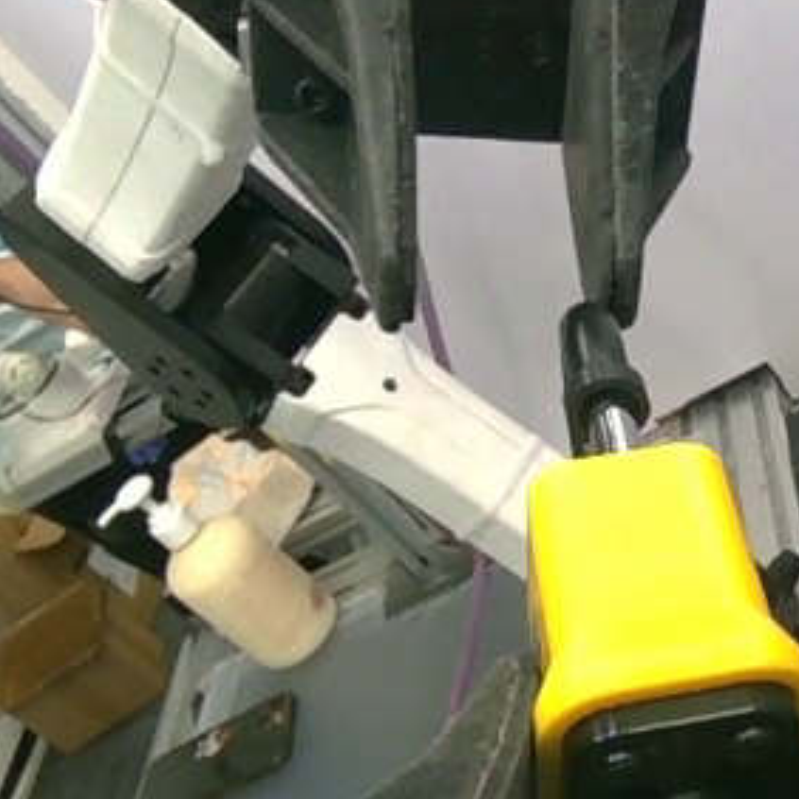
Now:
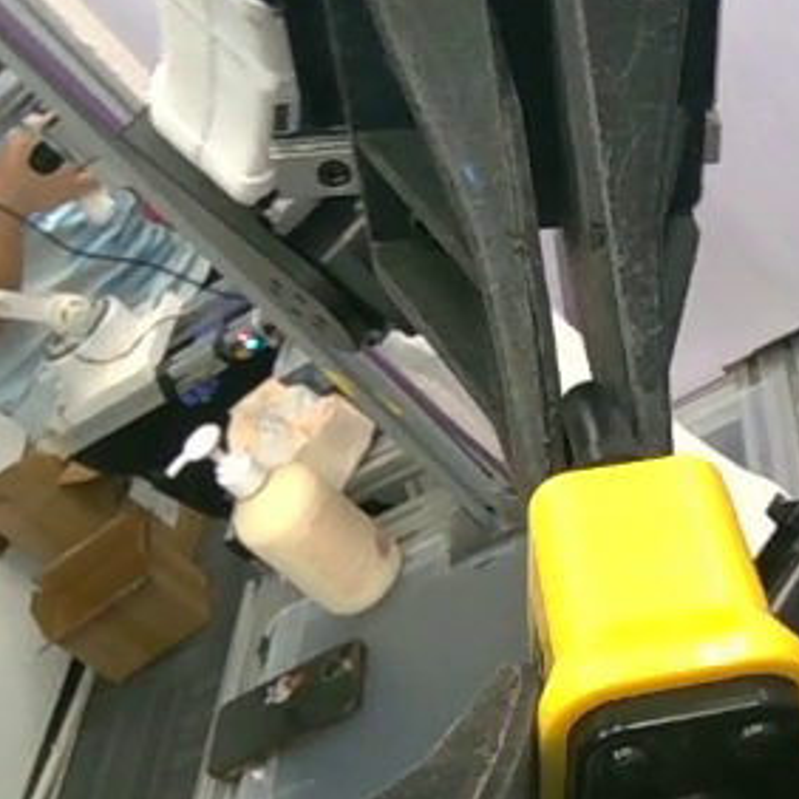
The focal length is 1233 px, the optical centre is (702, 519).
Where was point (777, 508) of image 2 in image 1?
hidden
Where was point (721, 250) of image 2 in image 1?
[650, 303]
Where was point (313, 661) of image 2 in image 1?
[245, 714]
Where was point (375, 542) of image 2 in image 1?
[310, 595]
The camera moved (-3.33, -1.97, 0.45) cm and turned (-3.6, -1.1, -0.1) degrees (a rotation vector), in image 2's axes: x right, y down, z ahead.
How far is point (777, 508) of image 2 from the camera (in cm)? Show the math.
Match in image 1: hidden, so can't triangulate
Depth ≈ 58.7 cm
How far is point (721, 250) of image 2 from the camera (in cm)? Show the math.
Match in image 1: (650, 303)
Lens distortion: small
Without the rotation = (650, 303) rotated by (3.6, 1.1, 0.1) degrees = (674, 222)
Disparity in x = 674 - 721 = -47 px
Pixels from centre = 674 - 702 = -28 px
Depth = (focal length · move right - pixels from centre · move ahead) / disparity = (1233 · (-3.33) - (-28) · 0.45) / (-47) = (-4105.89 - (-12.6)) / (-47) = -4093.29 / (-47) = 87.1 cm
